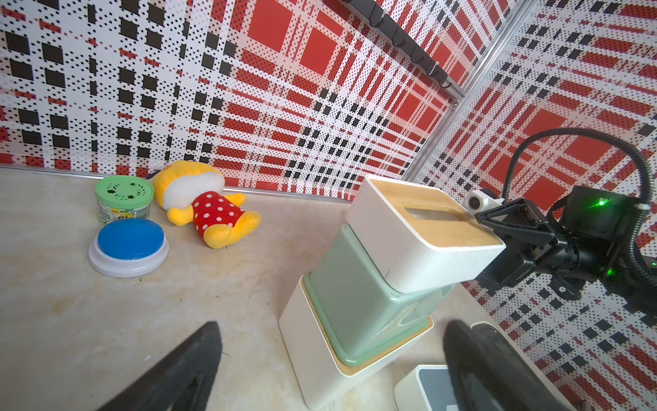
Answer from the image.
- Would the blue disc be cut away before the middle if you cropped the photo bit by bit from its left side?
= yes
- Relative to the gripper in the camera image, which side does the blue disc leave unoccupied, right or left?
= right
